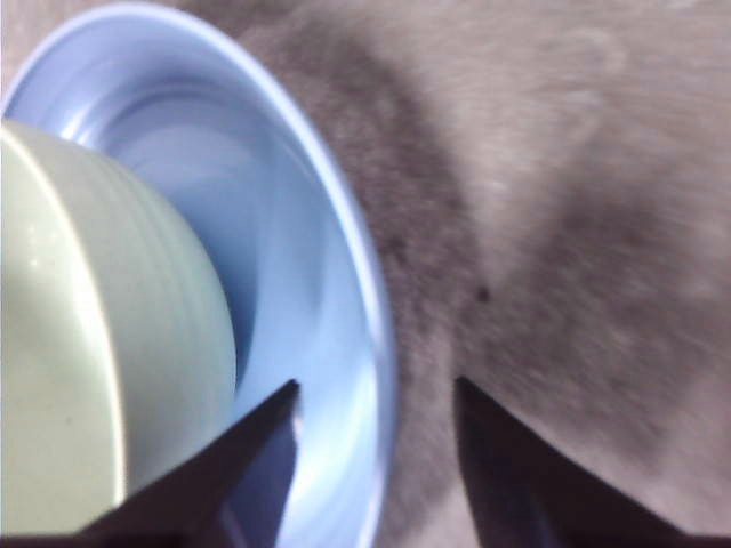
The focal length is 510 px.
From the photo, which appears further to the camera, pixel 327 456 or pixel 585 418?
pixel 327 456

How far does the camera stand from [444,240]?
0.416 feet

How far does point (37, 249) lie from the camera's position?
174 mm

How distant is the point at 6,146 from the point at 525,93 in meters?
0.111

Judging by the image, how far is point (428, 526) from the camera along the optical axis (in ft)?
0.452

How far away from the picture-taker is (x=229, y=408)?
0.138 m

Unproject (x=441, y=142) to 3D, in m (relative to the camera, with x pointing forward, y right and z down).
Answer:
(0.124, 0.016, -0.032)

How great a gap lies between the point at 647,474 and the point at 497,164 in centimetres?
7.4

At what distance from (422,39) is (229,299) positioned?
0.293 ft

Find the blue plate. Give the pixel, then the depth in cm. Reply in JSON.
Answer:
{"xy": [343, 285], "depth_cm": 13.1}

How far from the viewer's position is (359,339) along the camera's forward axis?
13.1 centimetres

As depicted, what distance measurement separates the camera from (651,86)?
0.331 feet

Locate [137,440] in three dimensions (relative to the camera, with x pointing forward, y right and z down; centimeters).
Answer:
(10.1, -4.6, 3.3)

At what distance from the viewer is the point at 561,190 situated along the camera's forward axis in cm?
11.1

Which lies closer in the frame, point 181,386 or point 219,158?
point 181,386

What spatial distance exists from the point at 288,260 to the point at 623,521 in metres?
0.098

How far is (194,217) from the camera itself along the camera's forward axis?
0.516 ft

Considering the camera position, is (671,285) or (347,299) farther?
(347,299)
